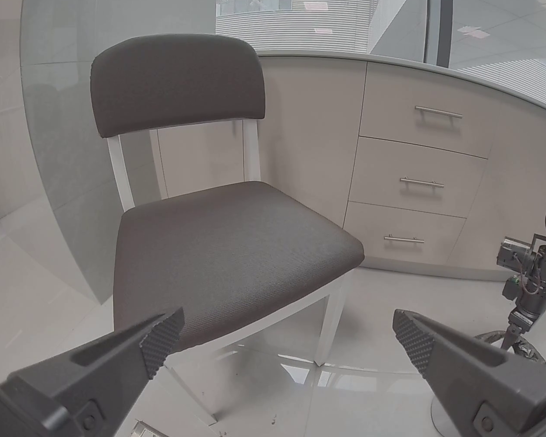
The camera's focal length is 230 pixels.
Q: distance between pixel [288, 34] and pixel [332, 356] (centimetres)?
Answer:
146.6
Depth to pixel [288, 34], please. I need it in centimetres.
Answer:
98.8
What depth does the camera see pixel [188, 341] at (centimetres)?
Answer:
22.4
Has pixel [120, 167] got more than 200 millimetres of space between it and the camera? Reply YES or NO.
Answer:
YES
